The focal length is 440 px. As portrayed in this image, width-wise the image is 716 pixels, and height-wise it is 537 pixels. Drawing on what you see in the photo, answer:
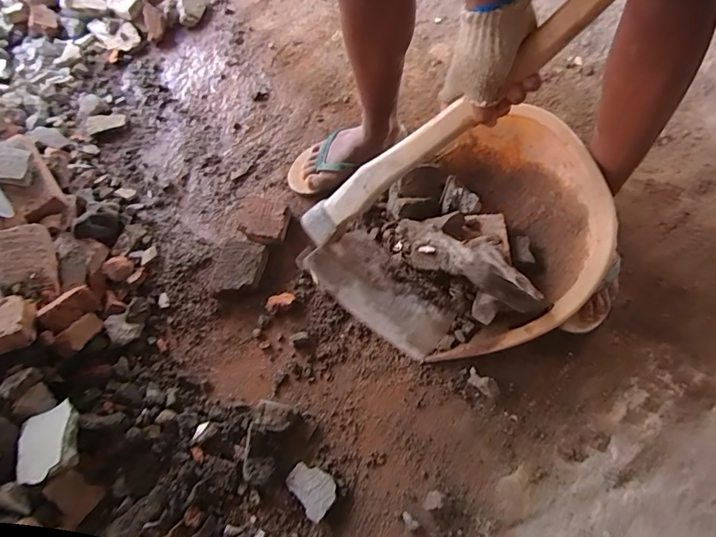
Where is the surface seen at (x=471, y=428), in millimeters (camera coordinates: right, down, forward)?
(192, 271, 744)

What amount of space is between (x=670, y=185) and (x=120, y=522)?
46.66 inches

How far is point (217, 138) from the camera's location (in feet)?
3.384

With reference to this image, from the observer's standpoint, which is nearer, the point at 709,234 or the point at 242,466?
the point at 242,466

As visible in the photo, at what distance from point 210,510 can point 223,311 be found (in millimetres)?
340

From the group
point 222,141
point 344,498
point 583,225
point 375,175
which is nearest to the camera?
point 375,175

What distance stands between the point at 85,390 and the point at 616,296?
95.2cm

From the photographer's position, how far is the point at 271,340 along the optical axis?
82.8 cm

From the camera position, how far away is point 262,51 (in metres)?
1.129

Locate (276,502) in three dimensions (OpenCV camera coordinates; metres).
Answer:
(-0.132, 0.380, 0.711)

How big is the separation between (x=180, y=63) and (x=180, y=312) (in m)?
0.684

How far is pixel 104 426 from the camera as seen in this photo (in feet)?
2.321

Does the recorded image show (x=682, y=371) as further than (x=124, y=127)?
No

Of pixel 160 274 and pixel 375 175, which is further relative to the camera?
pixel 160 274

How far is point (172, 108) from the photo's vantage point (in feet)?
3.507

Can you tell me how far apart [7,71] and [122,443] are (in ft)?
3.299

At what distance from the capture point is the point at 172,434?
2.410ft

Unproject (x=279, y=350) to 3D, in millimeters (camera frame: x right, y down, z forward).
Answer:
(-147, 154, 820)

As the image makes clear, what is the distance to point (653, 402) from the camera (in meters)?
0.737

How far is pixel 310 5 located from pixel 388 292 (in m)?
0.916

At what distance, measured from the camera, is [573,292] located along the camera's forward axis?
70.6 centimetres

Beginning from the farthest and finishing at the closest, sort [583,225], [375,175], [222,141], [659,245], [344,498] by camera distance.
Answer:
1. [222,141]
2. [659,245]
3. [583,225]
4. [344,498]
5. [375,175]

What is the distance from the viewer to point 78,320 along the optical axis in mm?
746
